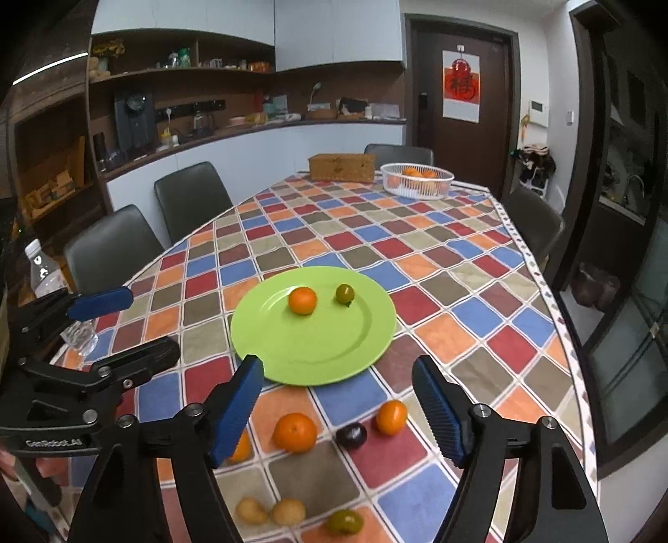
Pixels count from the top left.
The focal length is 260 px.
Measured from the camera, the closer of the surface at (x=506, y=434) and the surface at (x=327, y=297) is the surface at (x=506, y=434).
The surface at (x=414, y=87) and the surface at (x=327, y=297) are 2232 millimeters apart.
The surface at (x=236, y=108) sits 1667 millimeters from the camera.
